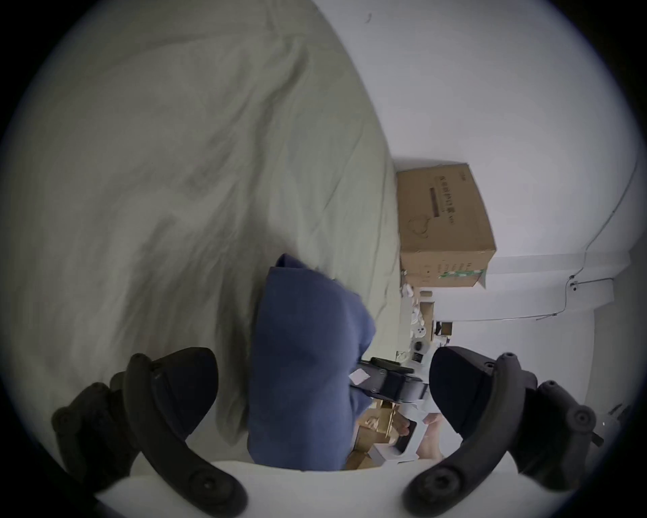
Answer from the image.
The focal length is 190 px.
Estimate depth: the spot at pixel (454,183). 872 millimeters
how far between the spot at pixel (271,120) and the spot at pixel (333,145) 138 millimeters
please estimate depth for the spot at pixel (326,249) 222 millimeters
Which is nearer in depth, the spot at pixel (472,308) or the spot at pixel (386,326)? the spot at pixel (386,326)
Estimate the real-world distance between the spot at pixel (386,326) and the spot at pixel (472,308). 2970 millimeters
Is the spot at pixel (271,120) more in the foreground than the spot at pixel (333,145)? yes
Distance between the spot at pixel (454,183) and the spot at pixel (326,249) please 1073 millimeters
Find the depth of the spot at pixel (455,131). 720 millimeters
